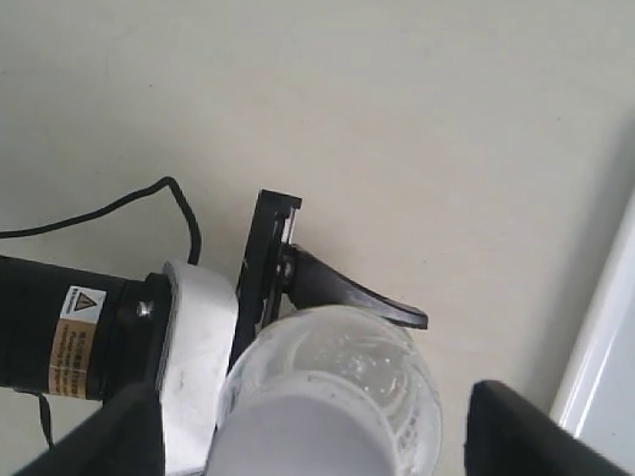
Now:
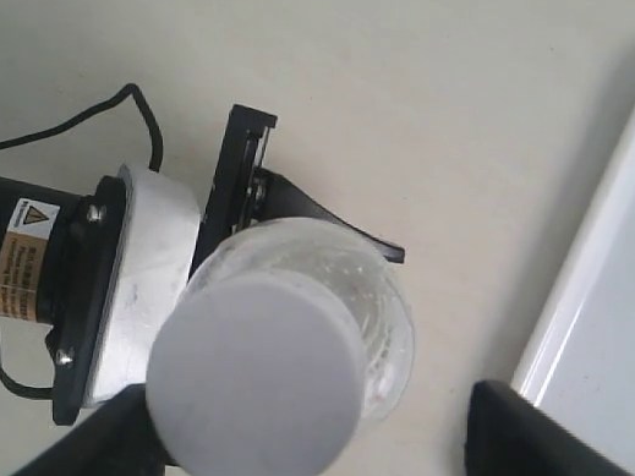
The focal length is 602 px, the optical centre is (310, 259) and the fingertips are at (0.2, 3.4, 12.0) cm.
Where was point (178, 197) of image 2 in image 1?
[217, 289]
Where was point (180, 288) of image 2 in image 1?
[222, 373]
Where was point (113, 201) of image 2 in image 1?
[160, 299]
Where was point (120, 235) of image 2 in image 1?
[167, 329]
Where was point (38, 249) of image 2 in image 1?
[88, 333]
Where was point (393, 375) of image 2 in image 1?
[425, 452]
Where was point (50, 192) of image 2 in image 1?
[97, 277]
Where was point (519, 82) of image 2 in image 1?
[528, 149]
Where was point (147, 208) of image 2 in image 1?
[190, 303]
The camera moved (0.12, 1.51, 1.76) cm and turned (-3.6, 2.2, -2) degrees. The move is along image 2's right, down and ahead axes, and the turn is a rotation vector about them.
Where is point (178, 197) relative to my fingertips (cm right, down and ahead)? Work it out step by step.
In image 1: (217, 289)
Lens distortion: small
Corrected for the turn = (217, 289) rotated by (3.6, -2.2, 2) degrees = (193, 248)
Parallax in y = 248 - 197 = 51 px
Pixels from centre = 248 - 259 = -11 px
Depth = (focal length * move down - pixels from centre * move ahead) / parallax = (602 * 1.51 - (-11) * 1.76) / 51 = (909.02 - (-19.36)) / 51 = 928.38 / 51 = 18.2 cm
Right of the camera = (x - centre x) * depth / focal length = (178 - 310) * 18.2 / 602 = -4.0 cm
Down from the camera = (y - centre y) * depth / focal length = (197 - 259) * 18.2 / 602 = -1.9 cm
Offset = (right, down, depth) - fingertips = (-4.0, -1.9, 18.2) - (0.2, 3.4, 12.0) = (-4.2, -5.3, 6.2) cm
Would closing now pinch that exact spot? no
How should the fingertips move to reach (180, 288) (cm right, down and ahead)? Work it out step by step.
In image 1: (222, 373)
Lens distortion: small
Corrected for the turn = (222, 373) rotated by (3.6, -2.2, 2) degrees = (196, 331)
Parallax in y = 331 - 288 = 43 px
Pixels from centre = 331 - 259 = 72 px
Depth = (focal length * move down - pixels from centre * move ahead) / parallax = (602 * 1.51 - 72 * 1.76) / 43 = (909.02 - 126.72) / 43 = 782.3 / 43 = 18.2 cm
Right of the camera = (x - centre x) * depth / focal length = (180 - 310) * 18.2 / 602 = -3.9 cm
Down from the camera = (y - centre y) * depth / focal length = (288 - 259) * 18.2 / 602 = 0.9 cm
Offset = (right, down, depth) - fingertips = (-3.9, 0.9, 18.2) - (0.2, 3.4, 12.0) = (-4.1, -2.5, 6.2) cm
Would closing now pinch that exact spot? no
